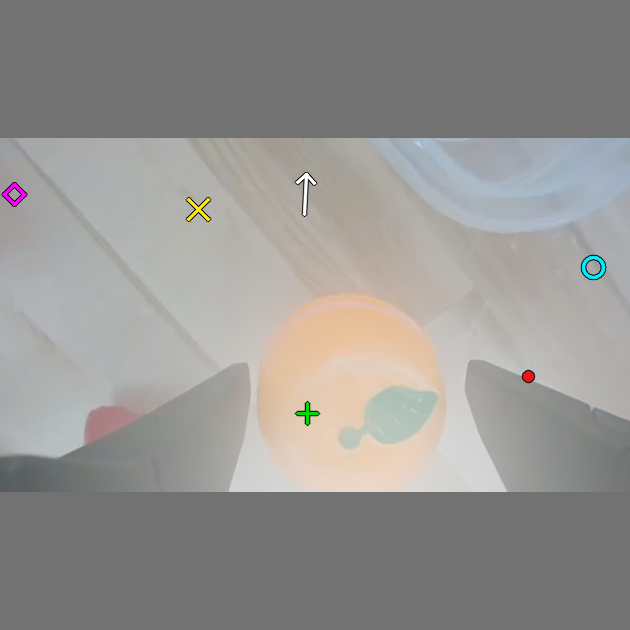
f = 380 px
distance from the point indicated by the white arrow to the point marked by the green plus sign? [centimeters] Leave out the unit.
7.4
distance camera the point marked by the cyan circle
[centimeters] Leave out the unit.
11.7
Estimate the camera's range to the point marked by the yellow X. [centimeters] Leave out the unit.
12.5
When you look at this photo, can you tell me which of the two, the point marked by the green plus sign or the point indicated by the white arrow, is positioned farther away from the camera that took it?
point indicated by the white arrow
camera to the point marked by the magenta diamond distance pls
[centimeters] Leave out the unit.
12.9
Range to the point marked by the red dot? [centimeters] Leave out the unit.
12.8
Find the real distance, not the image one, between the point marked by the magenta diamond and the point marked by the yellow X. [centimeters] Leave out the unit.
6.4
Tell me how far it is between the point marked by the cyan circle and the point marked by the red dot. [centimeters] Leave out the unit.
4.1
